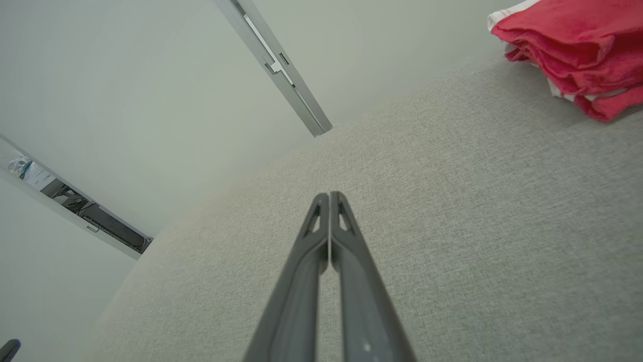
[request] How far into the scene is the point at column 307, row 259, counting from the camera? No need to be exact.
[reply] 7 cm.
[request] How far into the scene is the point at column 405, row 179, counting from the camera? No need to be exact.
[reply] 25 cm.
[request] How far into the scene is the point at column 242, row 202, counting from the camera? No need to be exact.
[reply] 44 cm.
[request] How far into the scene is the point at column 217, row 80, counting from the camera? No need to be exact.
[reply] 75 cm.
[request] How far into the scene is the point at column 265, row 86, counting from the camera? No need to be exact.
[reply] 75 cm.
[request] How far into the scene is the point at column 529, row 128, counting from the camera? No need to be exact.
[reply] 21 cm.
